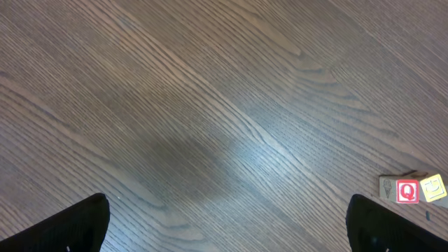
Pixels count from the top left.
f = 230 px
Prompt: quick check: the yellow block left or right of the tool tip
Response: right

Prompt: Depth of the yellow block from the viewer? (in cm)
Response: 29.4

